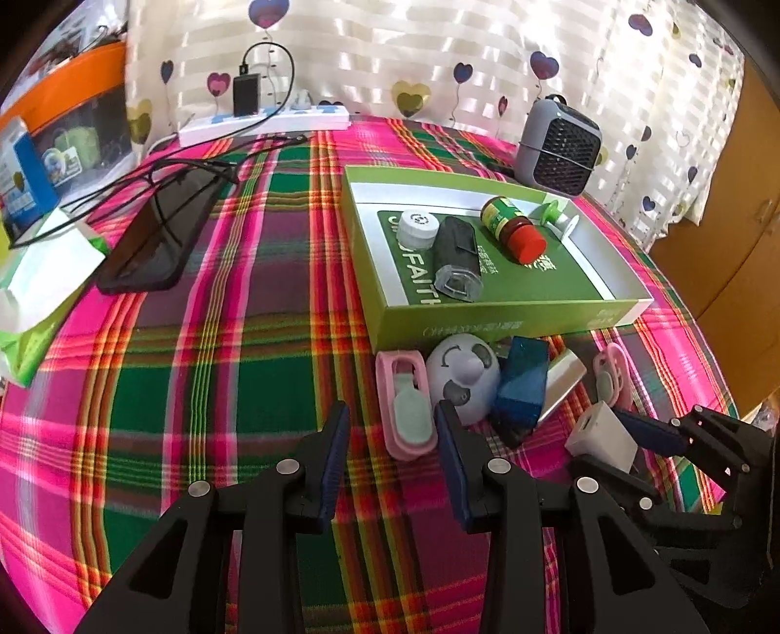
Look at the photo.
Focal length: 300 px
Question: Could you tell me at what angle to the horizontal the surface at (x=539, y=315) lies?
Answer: about 89 deg

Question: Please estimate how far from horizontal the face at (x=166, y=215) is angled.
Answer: about 1 deg

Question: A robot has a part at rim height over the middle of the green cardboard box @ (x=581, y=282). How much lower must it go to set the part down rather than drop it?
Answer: about 3 centimetres

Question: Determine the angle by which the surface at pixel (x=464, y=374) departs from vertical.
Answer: about 73 deg

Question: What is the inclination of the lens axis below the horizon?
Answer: about 50 deg

